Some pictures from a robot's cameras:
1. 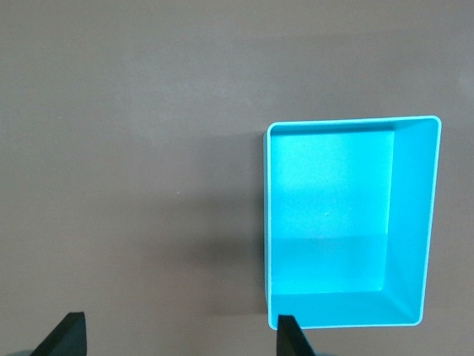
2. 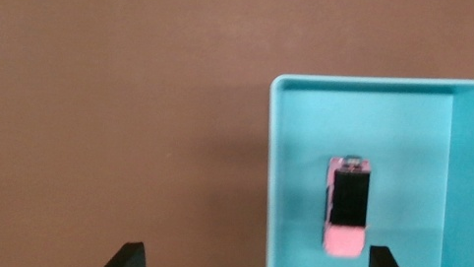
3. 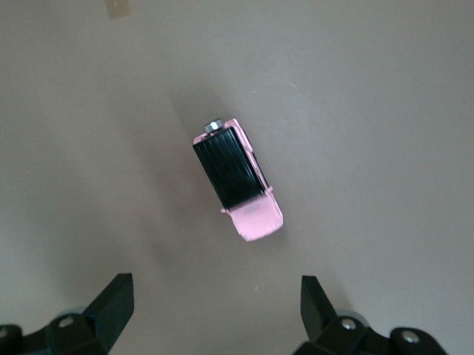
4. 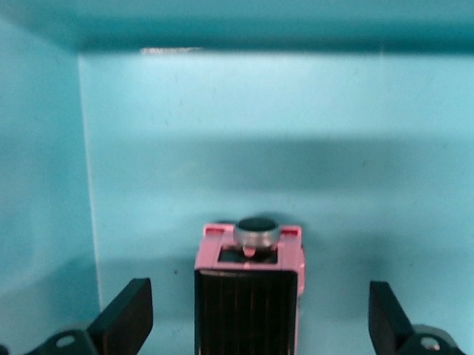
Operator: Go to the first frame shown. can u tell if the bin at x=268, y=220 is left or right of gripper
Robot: Right, no doubt.
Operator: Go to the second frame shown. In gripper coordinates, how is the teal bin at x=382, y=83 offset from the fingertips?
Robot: Go 4.6 inches right, 2.6 inches up and 9.9 inches forward.
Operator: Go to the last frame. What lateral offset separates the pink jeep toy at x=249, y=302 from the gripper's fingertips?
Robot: 0.2 inches left.
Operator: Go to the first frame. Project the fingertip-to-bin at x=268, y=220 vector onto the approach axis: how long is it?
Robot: 12.7 inches along the approach axis.
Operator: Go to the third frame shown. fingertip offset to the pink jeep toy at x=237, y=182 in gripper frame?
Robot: That's 0.4 inches right, 1.8 inches up and 4.0 inches forward.
